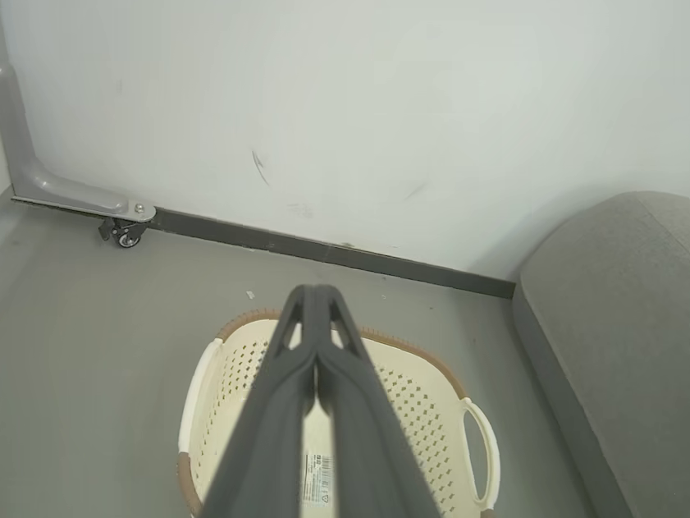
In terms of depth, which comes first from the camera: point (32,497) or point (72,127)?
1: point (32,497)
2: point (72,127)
1
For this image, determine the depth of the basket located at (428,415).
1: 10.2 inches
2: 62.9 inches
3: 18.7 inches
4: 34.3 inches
3
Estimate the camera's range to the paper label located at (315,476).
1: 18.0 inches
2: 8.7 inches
1
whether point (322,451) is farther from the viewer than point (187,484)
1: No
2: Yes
2
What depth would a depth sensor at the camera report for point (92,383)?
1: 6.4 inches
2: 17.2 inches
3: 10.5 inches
2
